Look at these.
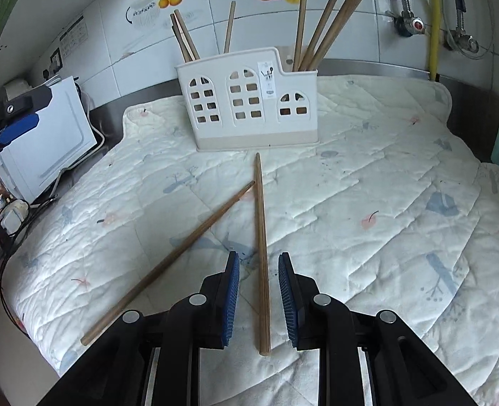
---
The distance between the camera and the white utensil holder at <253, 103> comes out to 272 mm.
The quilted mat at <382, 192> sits 198 mm from the camera.
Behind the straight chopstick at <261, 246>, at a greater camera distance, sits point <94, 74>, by 292 mm.
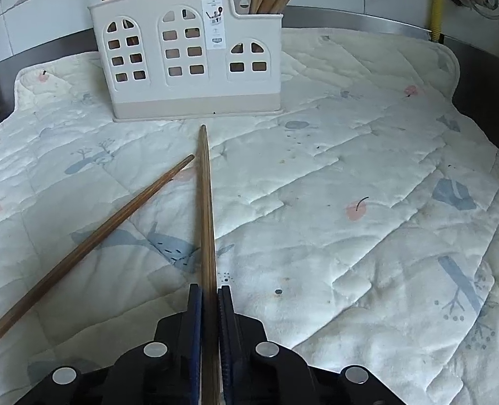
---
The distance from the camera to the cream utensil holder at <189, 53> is 253 mm.
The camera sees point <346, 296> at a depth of 132 mm.
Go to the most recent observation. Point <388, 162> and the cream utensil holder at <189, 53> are 206 mm apart.
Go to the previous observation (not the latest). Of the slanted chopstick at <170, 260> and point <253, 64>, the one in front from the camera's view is the slanted chopstick at <170, 260>.
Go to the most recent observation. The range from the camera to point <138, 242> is 159 mm.
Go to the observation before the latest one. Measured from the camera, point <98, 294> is 158 mm away.
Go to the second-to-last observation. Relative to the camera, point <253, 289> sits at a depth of 149 mm.
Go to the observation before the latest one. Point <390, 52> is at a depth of 291 mm.
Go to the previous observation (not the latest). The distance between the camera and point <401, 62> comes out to 295 mm.
